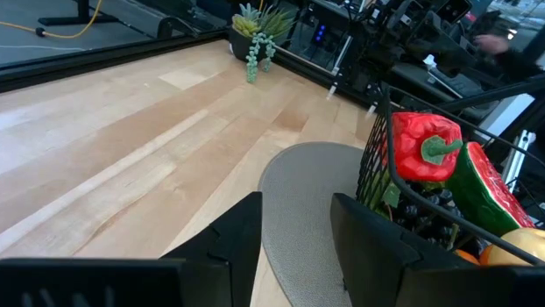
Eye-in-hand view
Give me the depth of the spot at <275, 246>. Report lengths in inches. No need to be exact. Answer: 11 inches
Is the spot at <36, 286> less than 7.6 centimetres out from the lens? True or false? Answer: True
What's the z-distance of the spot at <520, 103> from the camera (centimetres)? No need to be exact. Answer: 67 centimetres
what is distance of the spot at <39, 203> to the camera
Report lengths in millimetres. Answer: 219 millimetres
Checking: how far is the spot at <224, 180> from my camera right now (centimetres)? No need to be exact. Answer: 32 centimetres
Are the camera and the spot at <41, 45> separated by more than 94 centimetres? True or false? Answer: True
